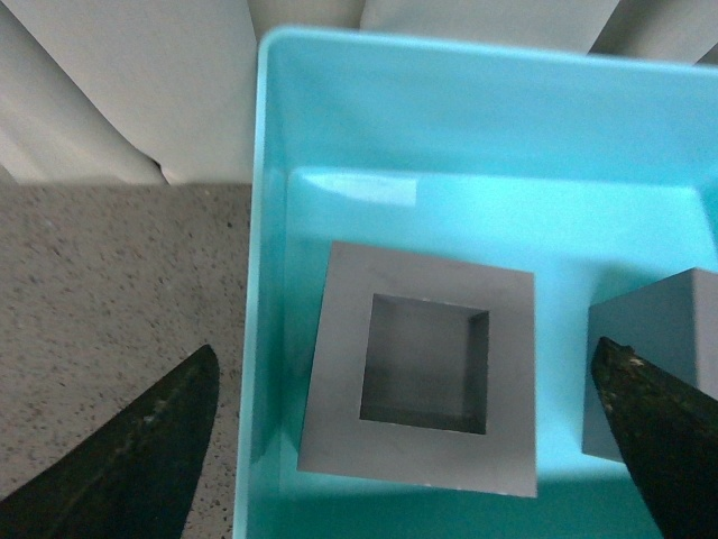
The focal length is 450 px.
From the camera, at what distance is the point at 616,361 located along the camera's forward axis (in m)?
0.093

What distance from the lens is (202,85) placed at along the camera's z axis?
0.180 metres

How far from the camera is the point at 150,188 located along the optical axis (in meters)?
0.272

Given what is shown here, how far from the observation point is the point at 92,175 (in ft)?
0.853

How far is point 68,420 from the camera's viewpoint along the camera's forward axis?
0.746 feet

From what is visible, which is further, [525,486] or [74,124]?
[74,124]

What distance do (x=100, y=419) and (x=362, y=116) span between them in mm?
208

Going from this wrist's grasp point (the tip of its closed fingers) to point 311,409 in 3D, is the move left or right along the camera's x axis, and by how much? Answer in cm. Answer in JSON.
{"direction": "left", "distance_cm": 2.7}

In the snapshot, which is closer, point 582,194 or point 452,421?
point 452,421

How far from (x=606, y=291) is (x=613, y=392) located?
0.734 feet

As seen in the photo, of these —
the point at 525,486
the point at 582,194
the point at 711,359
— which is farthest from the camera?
the point at 582,194

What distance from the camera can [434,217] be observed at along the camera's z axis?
0.286 m

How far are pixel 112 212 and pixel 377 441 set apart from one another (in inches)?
8.24

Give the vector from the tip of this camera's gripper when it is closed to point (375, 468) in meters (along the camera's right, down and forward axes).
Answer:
(-0.004, 0.050, 0.058)

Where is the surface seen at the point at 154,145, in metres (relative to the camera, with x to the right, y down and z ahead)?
(-0.097, -0.062, 0.211)

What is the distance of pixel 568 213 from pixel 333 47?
19.7cm

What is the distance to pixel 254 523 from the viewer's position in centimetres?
15.2

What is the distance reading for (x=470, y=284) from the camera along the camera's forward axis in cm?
19.1

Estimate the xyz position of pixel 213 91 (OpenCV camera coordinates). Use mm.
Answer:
(-60, -77, 186)

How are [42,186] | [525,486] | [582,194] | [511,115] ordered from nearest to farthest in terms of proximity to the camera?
[525,486], [511,115], [42,186], [582,194]

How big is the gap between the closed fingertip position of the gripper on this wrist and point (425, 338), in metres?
0.086

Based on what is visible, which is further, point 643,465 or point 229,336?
point 229,336

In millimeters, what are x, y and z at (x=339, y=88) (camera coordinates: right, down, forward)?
(-9, -90, 214)

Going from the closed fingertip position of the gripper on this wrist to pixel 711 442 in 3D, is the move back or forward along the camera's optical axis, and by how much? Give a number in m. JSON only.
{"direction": "back", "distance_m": 0.031}

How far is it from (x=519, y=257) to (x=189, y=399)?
24.7 cm

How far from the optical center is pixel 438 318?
0.618 feet

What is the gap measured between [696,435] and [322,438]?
115 millimetres
